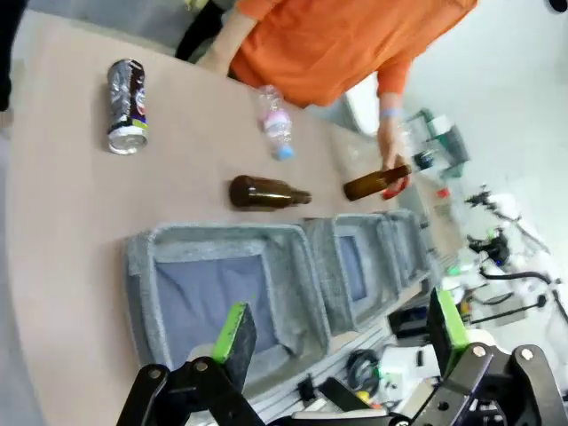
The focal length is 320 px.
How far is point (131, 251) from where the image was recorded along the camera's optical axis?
1.142ft

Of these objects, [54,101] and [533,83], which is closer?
[54,101]

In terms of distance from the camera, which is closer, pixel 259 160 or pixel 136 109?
pixel 136 109

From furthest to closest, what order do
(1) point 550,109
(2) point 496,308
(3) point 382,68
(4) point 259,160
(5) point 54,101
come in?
(1) point 550,109 → (2) point 496,308 → (3) point 382,68 → (4) point 259,160 → (5) point 54,101

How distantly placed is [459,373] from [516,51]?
11.892 ft

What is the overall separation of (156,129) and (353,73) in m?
0.519

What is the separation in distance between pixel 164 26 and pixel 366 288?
6.310ft

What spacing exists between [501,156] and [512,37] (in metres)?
1.258

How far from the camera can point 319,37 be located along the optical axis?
0.655 m

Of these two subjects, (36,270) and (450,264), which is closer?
(36,270)

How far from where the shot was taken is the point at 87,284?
12.55 inches

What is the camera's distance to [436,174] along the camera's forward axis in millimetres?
2411

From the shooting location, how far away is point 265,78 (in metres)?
0.753

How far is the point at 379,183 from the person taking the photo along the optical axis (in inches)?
32.30

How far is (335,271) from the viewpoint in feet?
1.796

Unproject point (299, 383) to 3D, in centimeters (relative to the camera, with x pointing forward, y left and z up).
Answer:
(70.5, -3.7, -40.0)

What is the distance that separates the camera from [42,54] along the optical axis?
0.325 metres

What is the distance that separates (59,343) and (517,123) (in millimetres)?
3729

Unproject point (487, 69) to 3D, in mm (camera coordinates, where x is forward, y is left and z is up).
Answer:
(2577, -2080, 1514)

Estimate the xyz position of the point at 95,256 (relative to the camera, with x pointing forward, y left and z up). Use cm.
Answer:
(33.7, 22.5, -4.6)

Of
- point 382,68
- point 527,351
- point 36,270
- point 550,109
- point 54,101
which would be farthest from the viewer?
point 550,109

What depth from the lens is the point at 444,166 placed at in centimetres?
243.7

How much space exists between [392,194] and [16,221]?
104.1 cm
